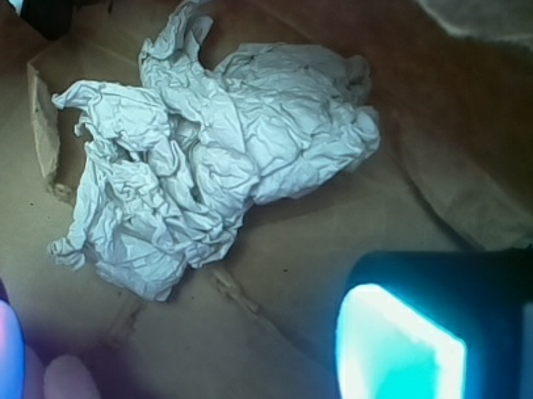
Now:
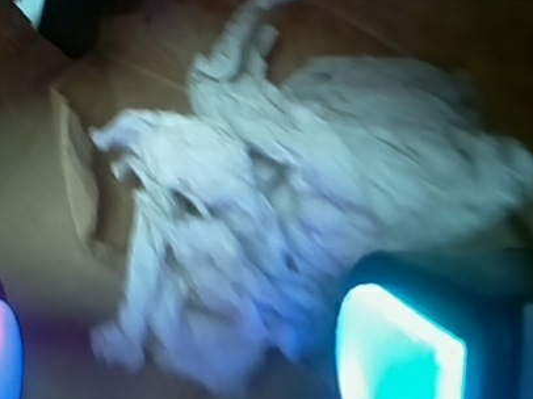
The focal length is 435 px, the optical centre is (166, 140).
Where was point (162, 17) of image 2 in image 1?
[122, 7]
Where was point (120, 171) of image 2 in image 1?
[78, 129]
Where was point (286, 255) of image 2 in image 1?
[193, 190]
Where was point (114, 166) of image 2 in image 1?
[75, 126]
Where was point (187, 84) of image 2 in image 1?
[139, 62]
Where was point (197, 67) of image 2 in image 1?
[144, 49]
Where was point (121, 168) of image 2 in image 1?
[79, 127]
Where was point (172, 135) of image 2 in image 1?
[111, 100]
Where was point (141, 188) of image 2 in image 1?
[91, 141]
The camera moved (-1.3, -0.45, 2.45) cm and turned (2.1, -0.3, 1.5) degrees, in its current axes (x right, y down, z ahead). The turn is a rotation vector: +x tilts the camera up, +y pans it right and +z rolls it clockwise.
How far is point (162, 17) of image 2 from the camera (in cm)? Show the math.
In image 1: (122, 7)
Lens distortion: small
Without the rotation = (122, 7) rotated by (-2.1, 0.3, -1.5) degrees = (122, 25)
Parallax in x = 122 − 162 = -40 px
Pixels from centre = 122 − 166 = -44 px
Depth = (focal length × move right − pixels from centre × move ahead) ÷ parallax = (435 × (-1.3) − (-44) × 2.45) ÷ (-40) = (-565.5 − (-107.8)) ÷ (-40) = -457.7 ÷ (-40) = 11.4 cm
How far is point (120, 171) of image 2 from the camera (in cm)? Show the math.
In image 1: (78, 129)
Lens distortion: small
Without the rotation = (78, 129) rotated by (-2.1, 0.3, -1.5) degrees = (80, 147)
Parallax in x = 80 − 120 = -40 px
Pixels from centre = 80 − 166 = -86 px
Depth = (focal length × move right − pixels from centre × move ahead) ÷ parallax = (435 × (-1.3) − (-86) × 2.45) ÷ (-40) = (-565.5 − (-210.7)) ÷ (-40) = -354.8 ÷ (-40) = 8.9 cm
